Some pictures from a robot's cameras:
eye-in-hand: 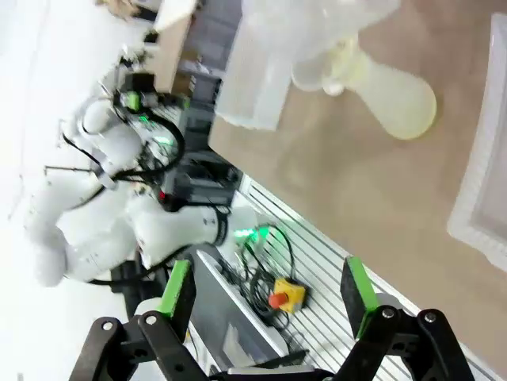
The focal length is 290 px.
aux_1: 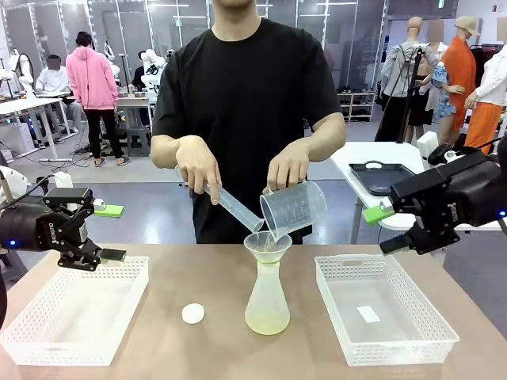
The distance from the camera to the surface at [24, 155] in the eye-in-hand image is 2.78m.
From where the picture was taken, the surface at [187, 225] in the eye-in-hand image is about 0.79m away.
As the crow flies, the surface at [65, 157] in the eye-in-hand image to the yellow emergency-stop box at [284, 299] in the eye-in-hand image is 3.58m.
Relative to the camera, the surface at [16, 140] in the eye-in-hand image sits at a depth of 2.65m.
